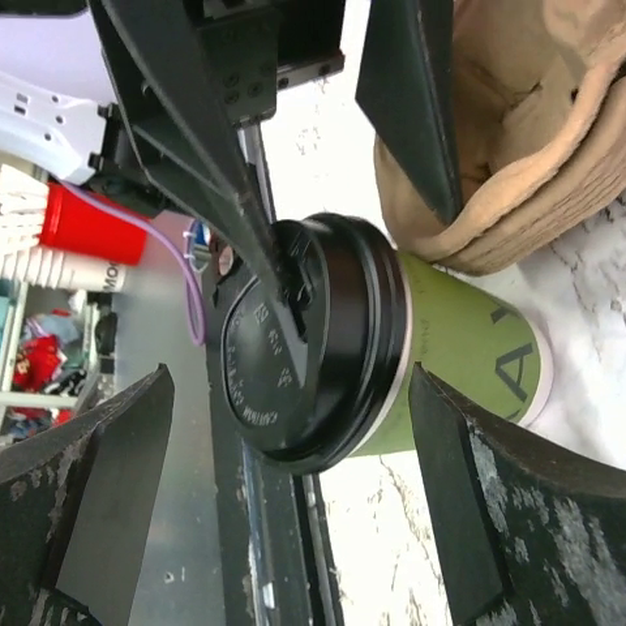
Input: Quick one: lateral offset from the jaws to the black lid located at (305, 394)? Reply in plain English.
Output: Compared with the fingertips, the black lid located at (305, 394) sits off to the side by 4 millimeters to the right.
